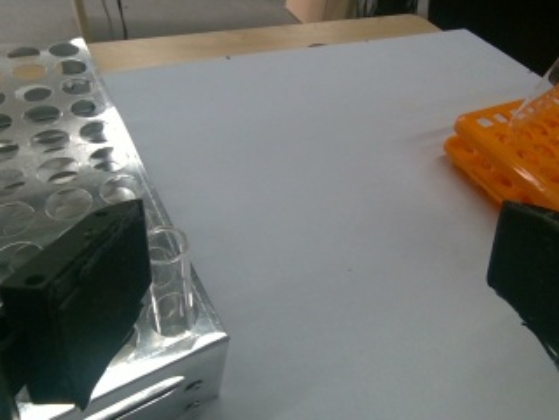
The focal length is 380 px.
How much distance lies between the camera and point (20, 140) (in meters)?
0.192

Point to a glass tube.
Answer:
[170, 280]

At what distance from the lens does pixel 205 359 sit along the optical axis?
14.7 centimetres

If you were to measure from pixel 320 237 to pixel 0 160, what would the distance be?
194mm

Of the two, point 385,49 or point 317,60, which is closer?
point 317,60

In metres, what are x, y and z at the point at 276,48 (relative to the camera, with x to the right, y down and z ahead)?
(-0.003, -0.211, 0.495)

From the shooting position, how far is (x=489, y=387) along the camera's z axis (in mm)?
220

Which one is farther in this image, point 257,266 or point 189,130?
point 189,130

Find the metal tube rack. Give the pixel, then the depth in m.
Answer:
(14,149), 0.188 m

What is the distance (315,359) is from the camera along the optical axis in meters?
0.216

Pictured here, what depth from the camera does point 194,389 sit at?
16.6cm

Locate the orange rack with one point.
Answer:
(545, 149)

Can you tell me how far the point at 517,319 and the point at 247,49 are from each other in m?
0.410

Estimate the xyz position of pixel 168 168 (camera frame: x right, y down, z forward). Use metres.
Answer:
(-0.087, -0.032, 0.297)

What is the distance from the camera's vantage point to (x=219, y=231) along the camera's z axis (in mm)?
265

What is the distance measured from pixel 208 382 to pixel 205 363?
0.026m

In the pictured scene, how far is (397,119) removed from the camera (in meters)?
0.390

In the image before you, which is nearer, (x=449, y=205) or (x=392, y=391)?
(x=392, y=391)

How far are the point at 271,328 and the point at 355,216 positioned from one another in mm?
114

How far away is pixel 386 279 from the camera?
26.0cm
